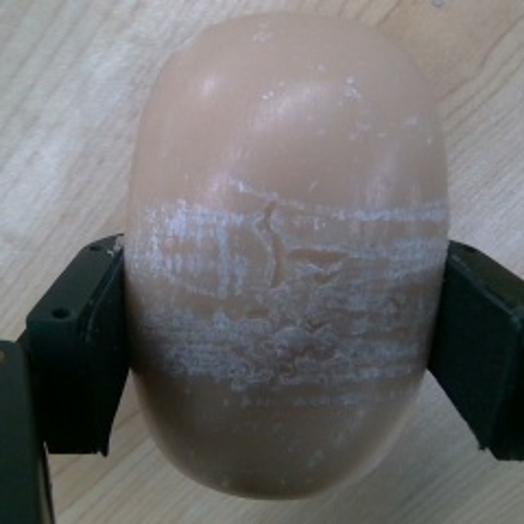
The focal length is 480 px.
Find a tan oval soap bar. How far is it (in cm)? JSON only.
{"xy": [289, 212], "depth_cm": 6.7}
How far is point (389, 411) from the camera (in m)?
0.078
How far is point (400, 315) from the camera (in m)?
0.074
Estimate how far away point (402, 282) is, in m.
0.073
